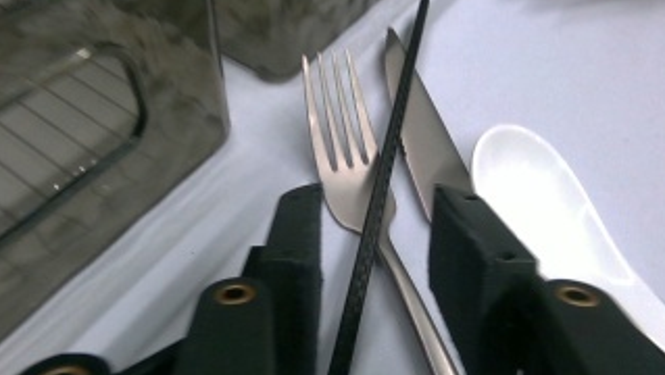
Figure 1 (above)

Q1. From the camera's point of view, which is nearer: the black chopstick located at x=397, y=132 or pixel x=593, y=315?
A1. pixel x=593, y=315

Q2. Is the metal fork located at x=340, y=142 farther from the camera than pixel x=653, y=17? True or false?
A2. False.

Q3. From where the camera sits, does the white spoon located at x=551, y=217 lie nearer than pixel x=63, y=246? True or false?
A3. False.

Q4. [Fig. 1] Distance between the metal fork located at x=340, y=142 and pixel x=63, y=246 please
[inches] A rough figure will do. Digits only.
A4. 4

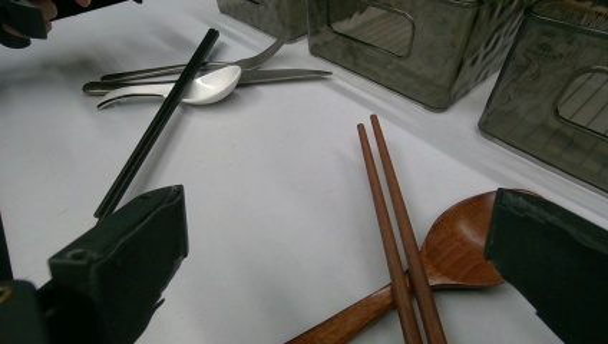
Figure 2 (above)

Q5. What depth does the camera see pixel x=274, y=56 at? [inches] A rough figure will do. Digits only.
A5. 12

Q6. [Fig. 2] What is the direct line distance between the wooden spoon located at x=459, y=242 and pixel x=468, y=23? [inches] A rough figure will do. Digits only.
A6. 5

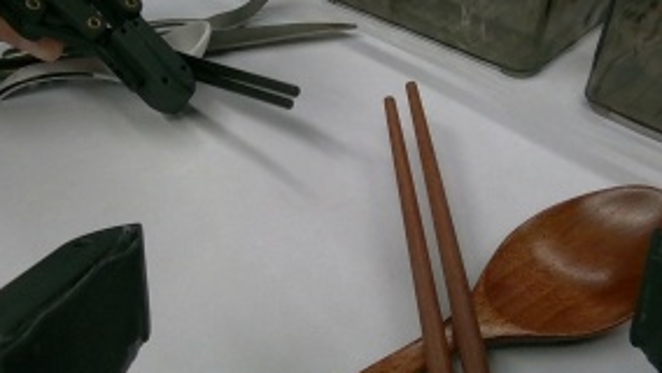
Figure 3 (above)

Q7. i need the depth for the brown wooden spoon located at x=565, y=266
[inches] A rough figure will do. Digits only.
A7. 6

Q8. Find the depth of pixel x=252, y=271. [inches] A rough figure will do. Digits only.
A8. 7

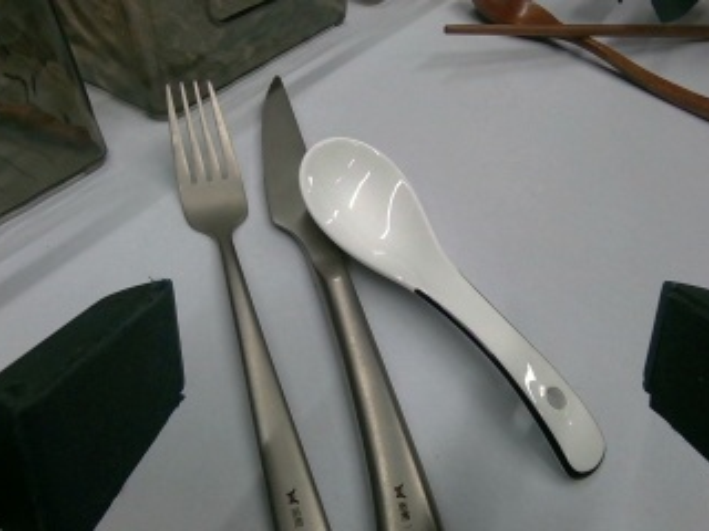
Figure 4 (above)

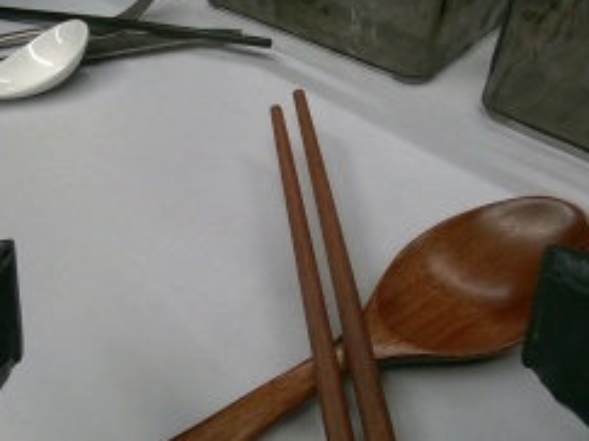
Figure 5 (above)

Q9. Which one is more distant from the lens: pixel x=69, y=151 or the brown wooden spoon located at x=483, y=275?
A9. pixel x=69, y=151

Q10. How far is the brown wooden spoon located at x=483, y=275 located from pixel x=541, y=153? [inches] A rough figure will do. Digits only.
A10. 3

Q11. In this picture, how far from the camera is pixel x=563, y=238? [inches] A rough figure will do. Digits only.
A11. 6

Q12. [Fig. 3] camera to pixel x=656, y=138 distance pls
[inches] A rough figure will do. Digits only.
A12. 8

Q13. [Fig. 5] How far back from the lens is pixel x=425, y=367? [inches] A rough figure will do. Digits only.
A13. 6

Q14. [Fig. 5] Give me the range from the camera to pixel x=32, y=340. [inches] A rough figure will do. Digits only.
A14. 6

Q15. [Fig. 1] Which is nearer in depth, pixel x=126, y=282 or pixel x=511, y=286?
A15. pixel x=511, y=286

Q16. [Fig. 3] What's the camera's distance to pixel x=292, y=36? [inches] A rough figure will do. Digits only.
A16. 11

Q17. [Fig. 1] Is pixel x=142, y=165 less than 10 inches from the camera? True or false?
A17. True.

